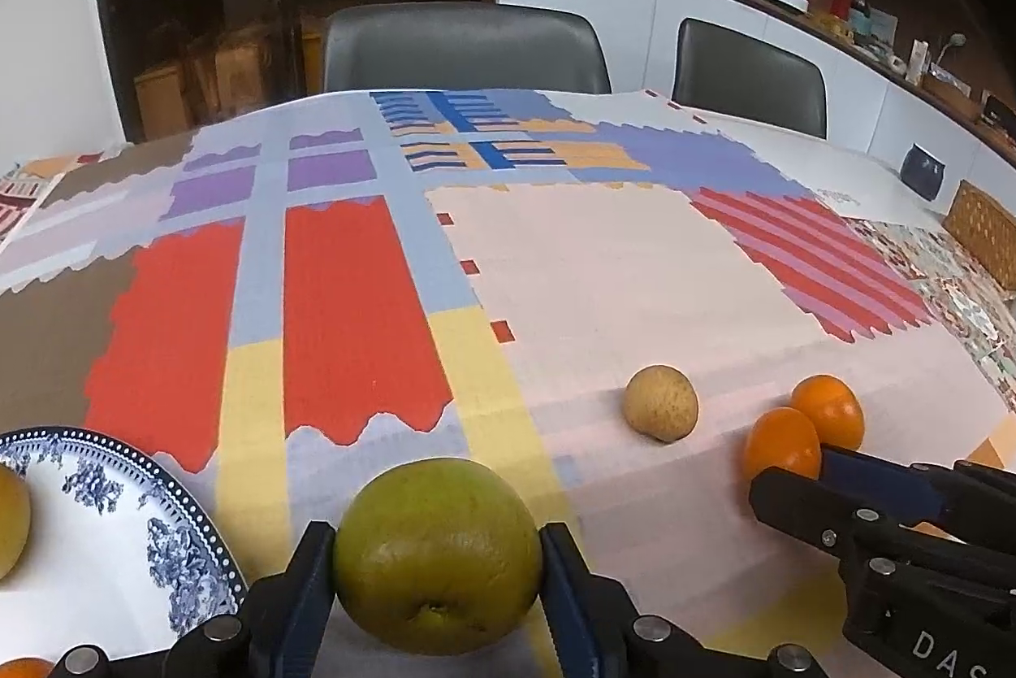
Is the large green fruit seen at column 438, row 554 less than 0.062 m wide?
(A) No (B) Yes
B
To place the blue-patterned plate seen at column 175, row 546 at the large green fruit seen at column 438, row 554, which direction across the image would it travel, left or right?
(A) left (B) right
B
